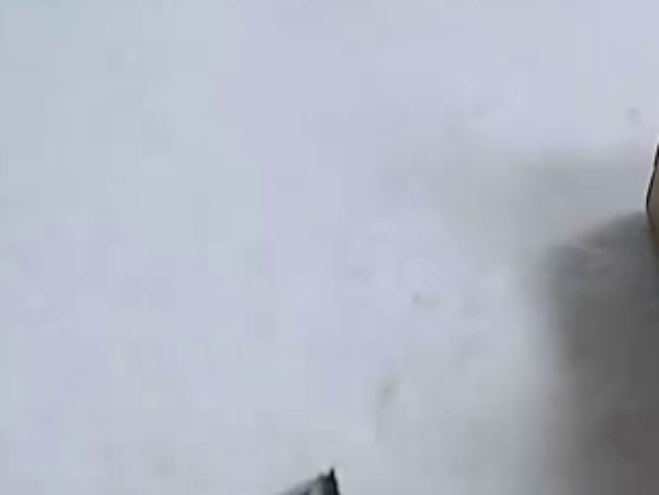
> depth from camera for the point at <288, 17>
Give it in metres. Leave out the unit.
0.385
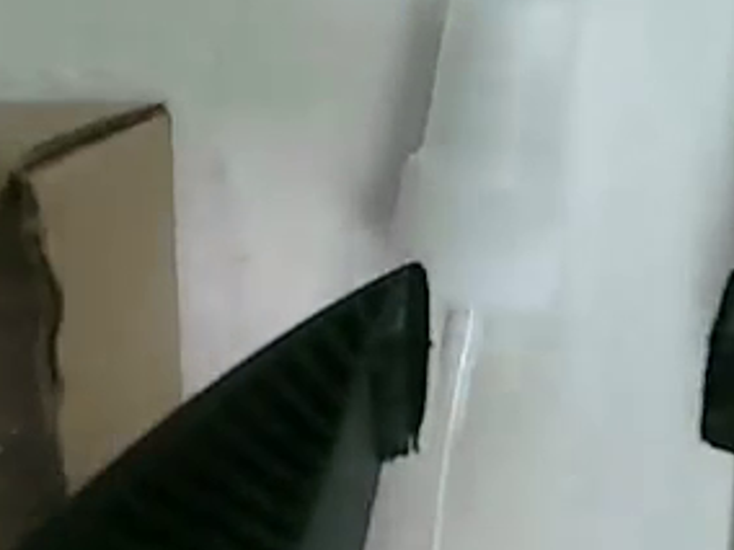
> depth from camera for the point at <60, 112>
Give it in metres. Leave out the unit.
0.167
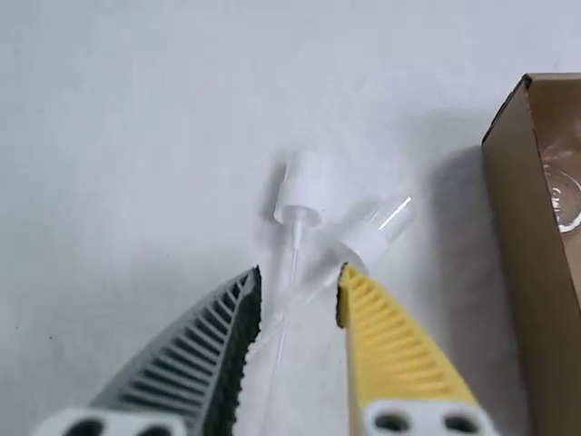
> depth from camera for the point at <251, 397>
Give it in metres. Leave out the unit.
0.216
